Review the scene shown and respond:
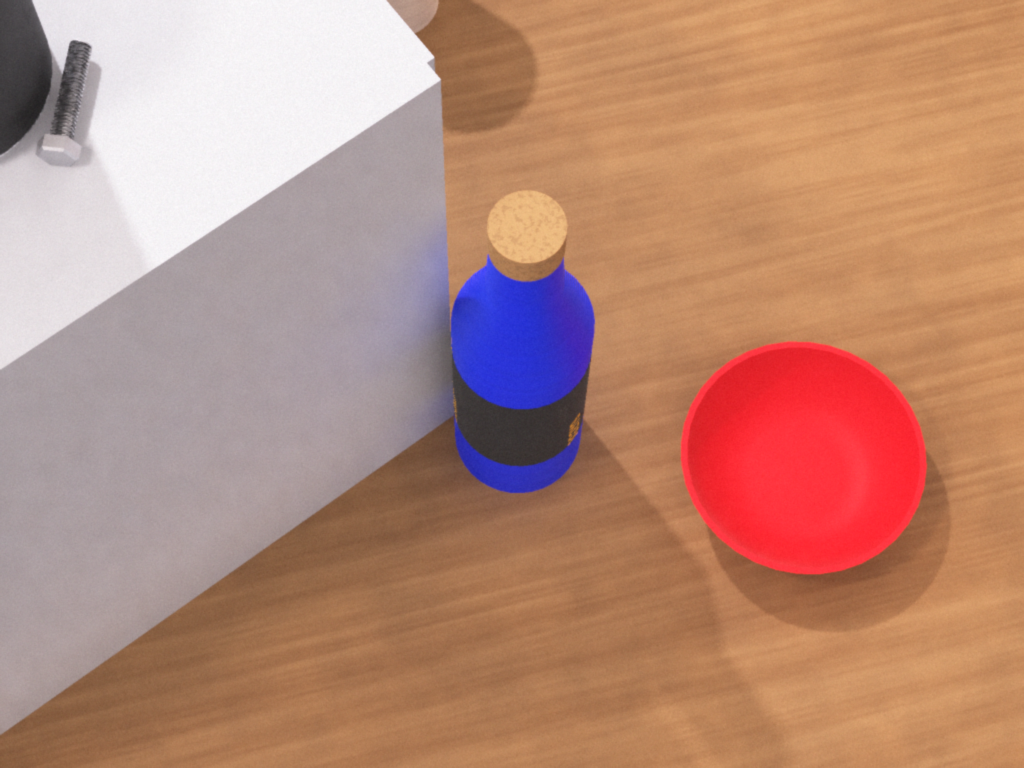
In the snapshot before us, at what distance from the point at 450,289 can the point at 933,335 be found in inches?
9.34

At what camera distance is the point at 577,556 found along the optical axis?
0.962 m

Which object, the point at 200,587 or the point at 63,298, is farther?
the point at 200,587

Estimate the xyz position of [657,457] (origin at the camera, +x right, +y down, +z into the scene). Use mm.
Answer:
(69, 35, 980)

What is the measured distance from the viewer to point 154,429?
76.3cm

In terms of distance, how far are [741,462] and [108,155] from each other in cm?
40.3

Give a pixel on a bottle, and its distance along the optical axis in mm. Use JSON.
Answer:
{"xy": [521, 351], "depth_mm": 826}

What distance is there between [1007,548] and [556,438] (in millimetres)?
226

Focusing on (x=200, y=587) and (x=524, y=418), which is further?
(x=200, y=587)

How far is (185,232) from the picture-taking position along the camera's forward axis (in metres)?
0.662

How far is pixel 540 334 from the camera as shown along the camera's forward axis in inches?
32.27

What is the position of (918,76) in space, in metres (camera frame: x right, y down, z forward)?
(0.209, -0.158, 1.056)

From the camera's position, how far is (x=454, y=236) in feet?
3.347

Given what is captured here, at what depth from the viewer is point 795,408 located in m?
0.984

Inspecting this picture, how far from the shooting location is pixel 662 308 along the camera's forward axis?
3.306 ft

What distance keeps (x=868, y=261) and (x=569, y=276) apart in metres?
0.239

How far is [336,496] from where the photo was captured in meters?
0.969

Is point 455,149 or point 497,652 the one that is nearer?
point 497,652
